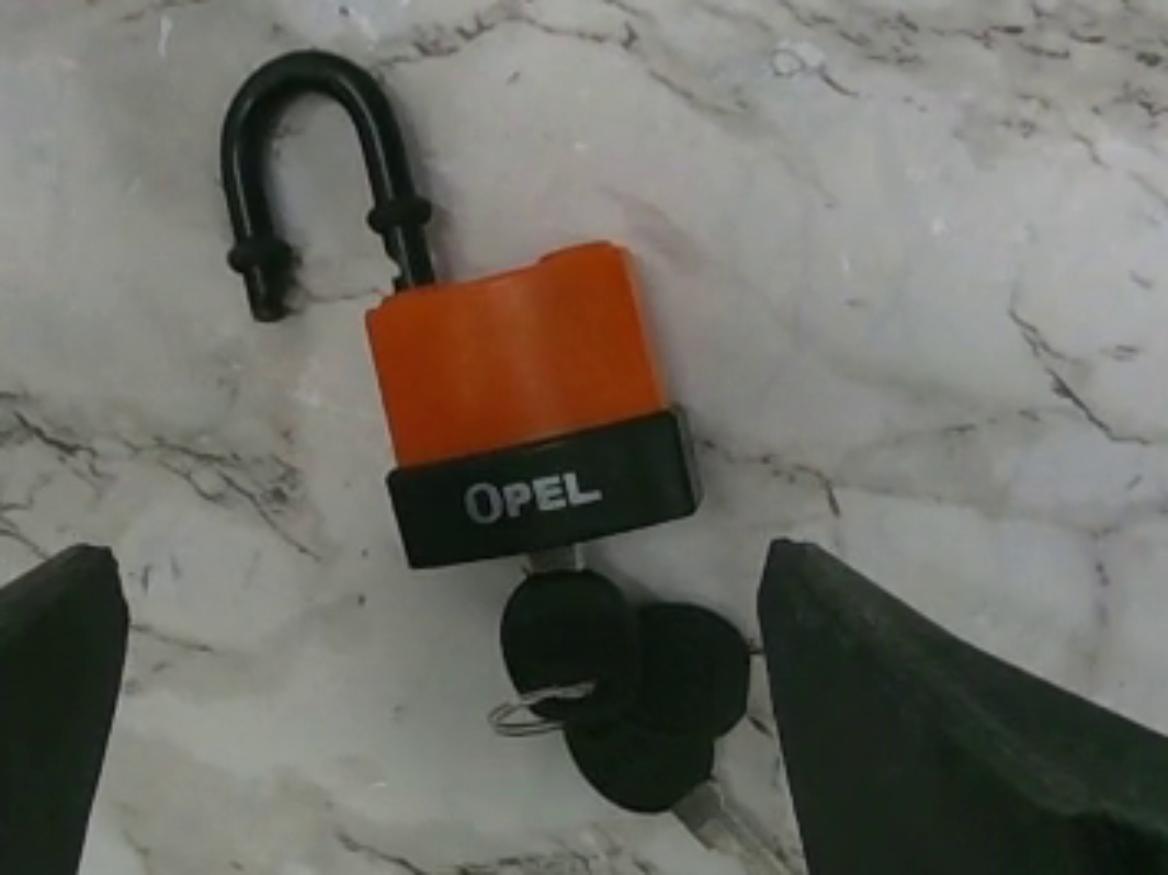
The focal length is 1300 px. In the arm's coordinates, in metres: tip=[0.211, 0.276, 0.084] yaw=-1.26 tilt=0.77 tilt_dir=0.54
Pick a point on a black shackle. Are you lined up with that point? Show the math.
Black shackle: at (261, 254)
Spot straight below the gripper: (512, 506)
Offset right in the image ≈ -0.044 m
Offset up in the image ≈ 0.037 m
Image right, in the arm's axes = (cos(yaw), sin(yaw)) = (cos(-1.26), sin(-1.26)) = (0.306, -0.952)
Image up, in the arm's axes = (-sin(yaw), cos(yaw)) = (0.952, 0.306)
Move = offset right * image right + offset up * image up = -0.044 * (0.306, -0.952) + 0.037 * (0.952, 0.306) = (0.022, 0.053) m
New position = tip + move = (0.211, 0.276) + (0.022, 0.053) = (0.233, 0.329) m
Length of the move = sqrt(0.022^2 + 0.053^2) = 0.057 m
Lined up (within 0.02 m)? 0.057 >= 0.02, so no
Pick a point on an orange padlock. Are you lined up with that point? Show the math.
Orange padlock: at (537, 435)
Spot straight below the gripper: (512, 506)
Offset right in the image ≈ 0.004 m
Offset up in the image ≈ 0.010 m
Image right, in the arm's axes = (cos(yaw), sin(yaw)) = (cos(-1.26), sin(-1.26)) = (0.306, -0.952)
Image up, in the arm's axes = (-sin(yaw), cos(yaw)) = (0.952, 0.306)
Move = offset right * image right + offset up * image up = 0.004 * (0.306, -0.952) + 0.010 * (0.952, 0.306) = (0.011, -0.001) m
New position = tip + move = (0.211, 0.276) + (0.011, -0.001) = (0.222, 0.275) m
Length of the move = sqrt(0.011^2 + (-0.001)^2) = 0.011 m
Lined up (within 0.02 m)? 0.011 < 0.02, so yes
